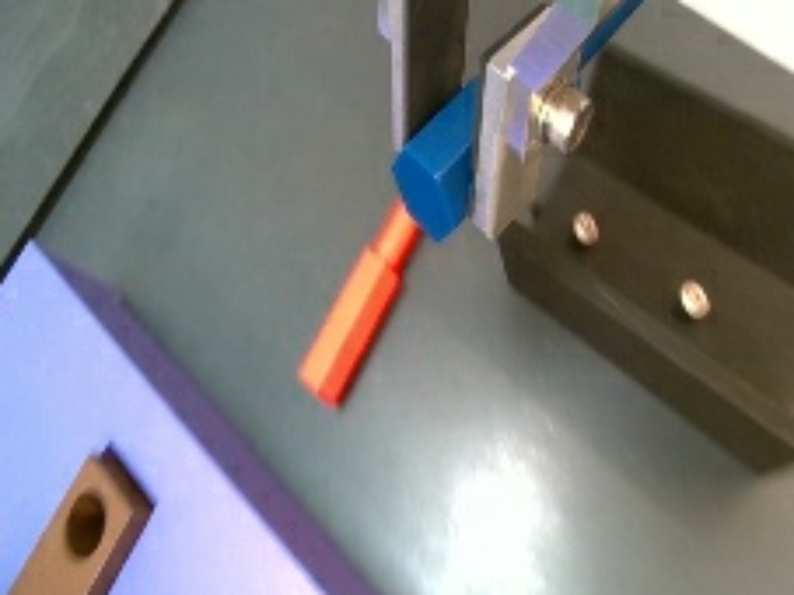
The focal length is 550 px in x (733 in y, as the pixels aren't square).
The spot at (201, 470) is 2 inches above the table.
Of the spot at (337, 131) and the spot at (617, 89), the spot at (337, 131) is lower.
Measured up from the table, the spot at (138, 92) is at 0 inches.
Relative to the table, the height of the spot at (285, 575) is 2 inches.
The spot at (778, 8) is 7 inches above the table.
